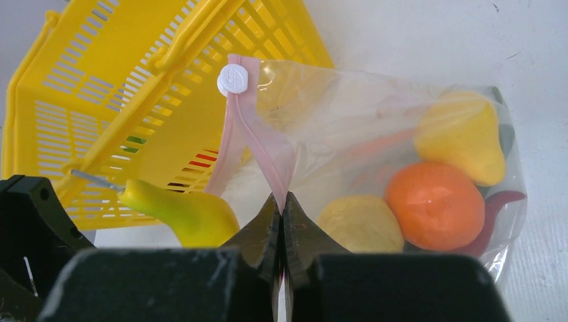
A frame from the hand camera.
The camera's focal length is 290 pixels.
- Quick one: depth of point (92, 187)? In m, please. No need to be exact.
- 0.32 m
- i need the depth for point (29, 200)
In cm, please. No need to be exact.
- 17 cm
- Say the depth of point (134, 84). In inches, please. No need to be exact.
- 22 in
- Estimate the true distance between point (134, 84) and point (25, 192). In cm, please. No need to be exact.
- 46 cm
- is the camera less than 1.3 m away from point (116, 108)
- yes
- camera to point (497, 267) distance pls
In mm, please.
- 278 mm
